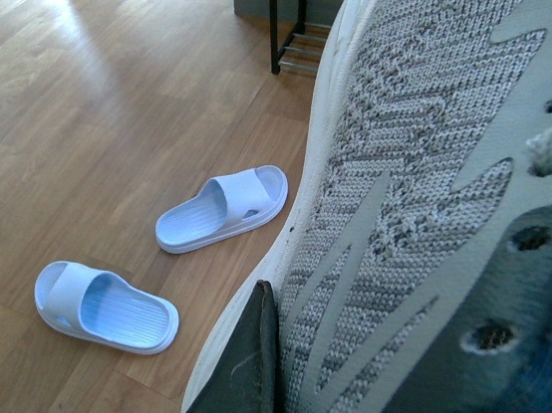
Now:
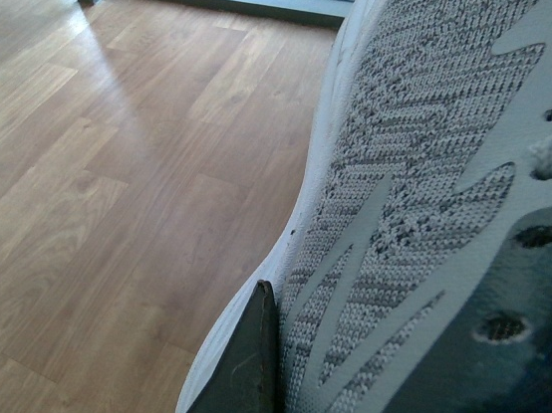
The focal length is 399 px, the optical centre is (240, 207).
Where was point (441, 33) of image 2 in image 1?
moved
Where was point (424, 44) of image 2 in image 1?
moved
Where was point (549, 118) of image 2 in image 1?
on the gripper
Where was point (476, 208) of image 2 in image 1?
on the gripper
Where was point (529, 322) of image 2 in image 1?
on the gripper
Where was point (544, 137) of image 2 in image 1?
on the gripper
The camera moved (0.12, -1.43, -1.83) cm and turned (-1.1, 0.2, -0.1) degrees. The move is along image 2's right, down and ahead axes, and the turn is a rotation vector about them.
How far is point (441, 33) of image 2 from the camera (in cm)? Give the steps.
Same point in image 1: it moved, so can't triangulate
Depth by eye ≈ 9.9 cm
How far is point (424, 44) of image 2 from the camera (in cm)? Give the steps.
Same point in image 1: it moved, so can't triangulate
Depth by eye ≈ 10.2 cm
